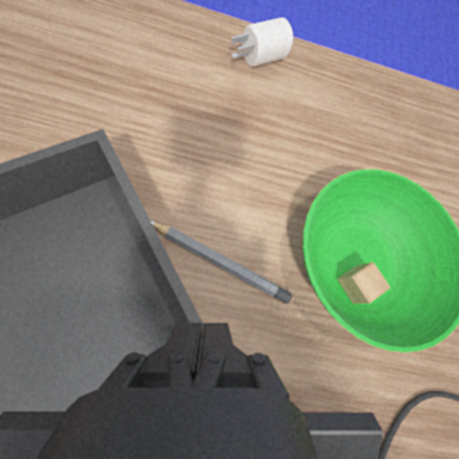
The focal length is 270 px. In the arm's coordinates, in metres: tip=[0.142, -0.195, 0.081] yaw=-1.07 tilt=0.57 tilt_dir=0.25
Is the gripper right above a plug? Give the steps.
Plug: at (264, 42)
Spot straight below the gripper: (197, 331)
Gap right in the picture ≈ 0.054 m
Gap up in the picture ≈ 0.249 m
Picture right, in the arm's axes = (cos(yaw), sin(yaw)) = (cos(-1.07), sin(-1.07)) = (0.480, -0.877)
Picture up, in the arm's axes = (-sin(yaw), cos(yaw)) = (0.877, 0.480)
Move = gap right × picture right + gap up × picture up = 0.054 × (0.480, -0.877) + 0.249 × (0.877, 0.480) = (0.244, 0.072) m
Goal = tip + move = (0.142, -0.195) + (0.244, 0.072) = (0.386, -0.123) m
Distance to move = √(0.244² + 0.072²) = 0.254 m
Lined up (within 0.02 m)? 0.254 ≥ 0.02, so no
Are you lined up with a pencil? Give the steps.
Pencil: at (224, 263)
Spot straight below the gripper: (197, 331)
Gap right in the picture ≈ 0.021 m
Gap up in the picture ≈ 0.045 m
Picture right, in the arm's axes = (cos(yaw), sin(yaw)) = (cos(-1.07), sin(-1.07)) = (0.480, -0.877)
Picture up, in the arm's axes = (-sin(yaw), cos(yaw)) = (0.877, 0.480)
Move = gap right × picture right + gap up × picture up = 0.021 × (0.480, -0.877) + 0.045 × (0.877, 0.480) = (0.050, 0.003) m
Goal = tip + move = (0.142, -0.195) + (0.050, 0.003) = (0.192, -0.192) m
Distance to move = √(0.050² + 0.003²) = 0.050 m
Lined up (within 0.02 m)? 0.050 ≥ 0.02, so no
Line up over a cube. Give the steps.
Cube: at (363, 283)
Spot straight below the gripper: (197, 331)
Gap right in the picture ≈ 0.124 m
Gap up in the picture ≈ 0.030 m
Picture right, in the arm's axes = (cos(yaw), sin(yaw)) = (cos(-1.07), sin(-1.07)) = (0.480, -0.877)
Picture up, in the arm's axes = (-sin(yaw), cos(yaw)) = (0.877, 0.480)
Move = gap right × picture right + gap up × picture up = 0.124 × (0.480, -0.877) + 0.030 × (0.877, 0.480) = (0.086, -0.094) m
Goal = tip + move = (0.142, -0.195) + (0.086, -0.094) = (0.228, -0.289) m
Distance to move = √(0.086² + (-0.094)²) = 0.127 m
Lined up before the move (within 0.02 m)? 0.127 ≥ 0.02, so no
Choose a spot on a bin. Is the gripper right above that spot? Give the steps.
Bin: at (35, 289)
Spot straight below the gripper: (197, 331)
Gap right in the picture ≈ -0.110 m
Gap up in the picture ≈ 0.024 m
Picture right, in the arm's axes = (cos(yaw), sin(yaw)) = (cos(-1.07), sin(-1.07)) = (0.480, -0.877)
Picture up, in the arm's axes = (-sin(yaw), cos(yaw)) = (0.877, 0.480)
Move = gap right × picture right + gap up × picture up = -0.110 × (0.480, -0.877) + 0.024 × (0.877, 0.480) = (-0.032, 0.108) m
Goal = tip + move = (0.142, -0.195) + (-0.032, 0.108) = (0.110, -0.087) m
Distance to move = √((-0.032)² + 0.108²) = 0.113 m
Lined up (within 0.02 m)? 0.113 ≥ 0.02, so no
